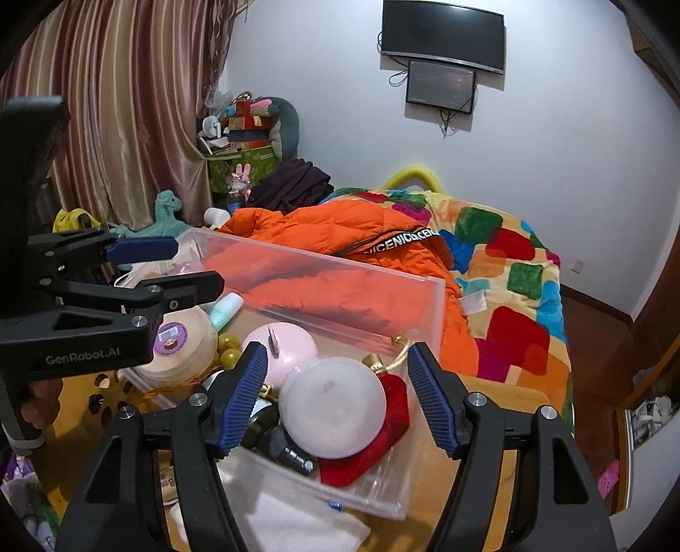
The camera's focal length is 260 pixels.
Estimate the distance from the camera to the surface at (515,138).

Around 1.096 metres

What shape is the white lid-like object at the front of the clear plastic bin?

It is round, like a disc.

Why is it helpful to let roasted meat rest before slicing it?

Resting helps the meat keep more of its juices when it is cut.

Taking 0.3 metres as the threshold, is the tabletop at pixel (502,395) beyond it from the camera? Answer yes or no.

No

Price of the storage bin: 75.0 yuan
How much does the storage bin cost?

75.0 yuan

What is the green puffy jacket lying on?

The puffy jacket is orange, not green; it's lying on the bed.

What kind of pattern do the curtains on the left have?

The curtains have vertical stripes.

i need the depth for the surface at (240,481)

Around 0.108 metres

In the actual world, the surface at (515,138) is how far from the tabletop at pixel (502,395)?

Around 1.596 metres

